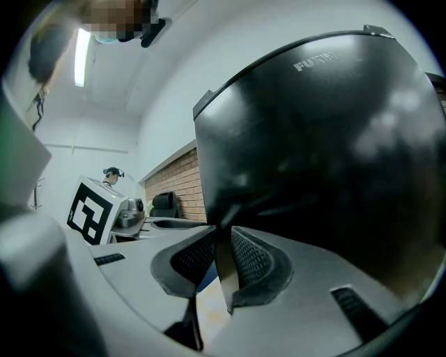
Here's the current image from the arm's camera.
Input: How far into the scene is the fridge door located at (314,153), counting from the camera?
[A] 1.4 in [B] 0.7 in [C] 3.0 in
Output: C
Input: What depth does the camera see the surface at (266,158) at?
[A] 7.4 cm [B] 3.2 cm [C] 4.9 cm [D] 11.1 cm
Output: D
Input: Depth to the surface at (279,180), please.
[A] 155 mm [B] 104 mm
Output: B
